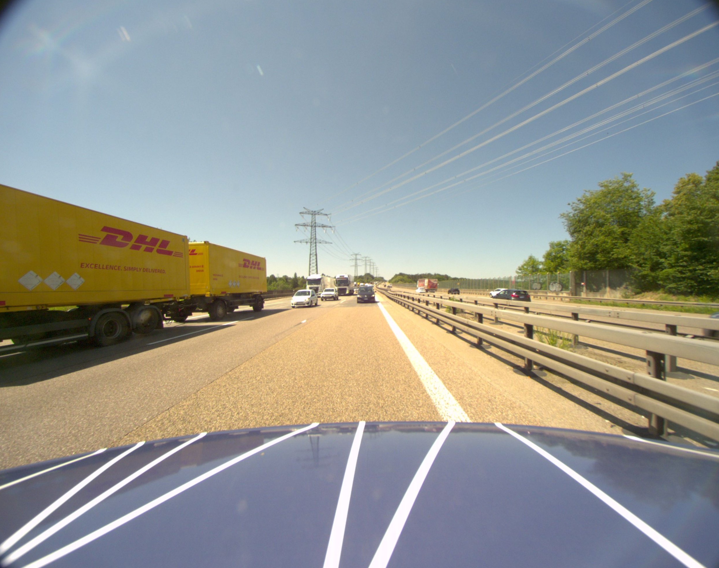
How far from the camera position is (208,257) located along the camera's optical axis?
1310 centimetres

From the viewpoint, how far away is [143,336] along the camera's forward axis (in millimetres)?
9288

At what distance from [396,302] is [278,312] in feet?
38.3

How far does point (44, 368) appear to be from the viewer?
6.27 meters

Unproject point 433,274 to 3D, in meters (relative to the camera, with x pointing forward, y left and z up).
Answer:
(67.16, -18.76, 2.29)

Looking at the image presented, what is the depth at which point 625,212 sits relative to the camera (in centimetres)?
2942

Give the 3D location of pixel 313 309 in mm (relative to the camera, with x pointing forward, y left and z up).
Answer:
(20776, 3655, -2004)

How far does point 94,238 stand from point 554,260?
47.9m

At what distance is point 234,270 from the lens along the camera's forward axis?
51.1 feet

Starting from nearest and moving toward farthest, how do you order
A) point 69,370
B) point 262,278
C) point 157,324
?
point 69,370 → point 157,324 → point 262,278

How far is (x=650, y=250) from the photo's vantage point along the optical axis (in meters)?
25.2

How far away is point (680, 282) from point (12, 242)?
39.4 meters

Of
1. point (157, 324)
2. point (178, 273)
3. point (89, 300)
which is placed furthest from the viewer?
point (178, 273)

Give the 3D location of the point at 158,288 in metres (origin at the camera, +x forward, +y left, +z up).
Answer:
(9.90, 7.46, -0.18)

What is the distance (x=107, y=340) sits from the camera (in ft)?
26.8

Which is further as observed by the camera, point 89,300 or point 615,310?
point 615,310

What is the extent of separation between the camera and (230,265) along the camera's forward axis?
15.1 m

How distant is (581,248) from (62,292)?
41772mm

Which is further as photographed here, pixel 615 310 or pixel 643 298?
pixel 643 298

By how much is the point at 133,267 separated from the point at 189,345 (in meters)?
3.35

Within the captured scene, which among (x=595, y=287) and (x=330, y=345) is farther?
(x=595, y=287)

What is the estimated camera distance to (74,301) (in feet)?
23.2

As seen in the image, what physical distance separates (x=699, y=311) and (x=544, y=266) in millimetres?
21882
